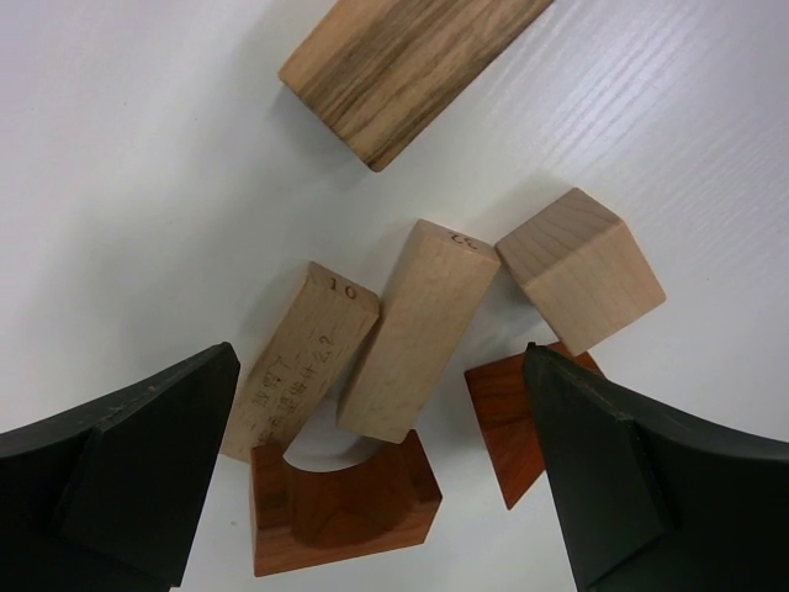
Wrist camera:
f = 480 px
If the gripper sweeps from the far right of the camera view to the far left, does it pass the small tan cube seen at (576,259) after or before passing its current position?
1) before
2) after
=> 1) before
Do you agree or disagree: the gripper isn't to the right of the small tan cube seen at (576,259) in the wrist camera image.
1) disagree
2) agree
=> 2) agree
